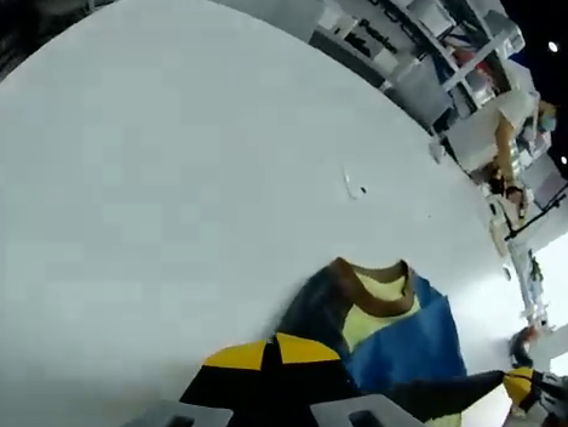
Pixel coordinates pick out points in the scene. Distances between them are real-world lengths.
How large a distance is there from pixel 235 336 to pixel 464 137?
4.999ft

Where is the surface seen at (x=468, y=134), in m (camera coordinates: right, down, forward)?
(1.033, -0.446, 1.112)

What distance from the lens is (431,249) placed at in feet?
1.291

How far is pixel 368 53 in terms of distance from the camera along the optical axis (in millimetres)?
1665

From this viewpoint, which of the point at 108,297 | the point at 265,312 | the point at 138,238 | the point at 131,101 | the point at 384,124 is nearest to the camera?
the point at 108,297

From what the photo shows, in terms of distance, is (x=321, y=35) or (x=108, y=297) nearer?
(x=108, y=297)

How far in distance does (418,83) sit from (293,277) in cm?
235.8

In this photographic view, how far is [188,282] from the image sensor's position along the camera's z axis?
0.515 ft

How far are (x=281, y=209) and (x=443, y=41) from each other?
3.073m

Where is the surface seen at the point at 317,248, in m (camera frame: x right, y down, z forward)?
(0.032, 0.032, 0.239)

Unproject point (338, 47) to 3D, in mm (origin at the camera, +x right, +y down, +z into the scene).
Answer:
(475, -1366, 1779)

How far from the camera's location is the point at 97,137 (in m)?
0.166

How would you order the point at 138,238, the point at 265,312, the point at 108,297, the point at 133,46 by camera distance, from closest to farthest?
the point at 108,297 → the point at 138,238 → the point at 265,312 → the point at 133,46

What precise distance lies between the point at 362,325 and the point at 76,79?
1.251 ft

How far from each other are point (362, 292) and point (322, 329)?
0.218 ft

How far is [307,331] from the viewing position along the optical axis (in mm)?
167

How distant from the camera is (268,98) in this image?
0.337m

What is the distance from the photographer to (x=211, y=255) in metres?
0.177

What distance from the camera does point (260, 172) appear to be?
0.249m

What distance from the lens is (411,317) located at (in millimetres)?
243

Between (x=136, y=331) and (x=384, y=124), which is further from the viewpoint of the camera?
(x=384, y=124)

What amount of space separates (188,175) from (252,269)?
0.306ft

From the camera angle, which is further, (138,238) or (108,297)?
(138,238)
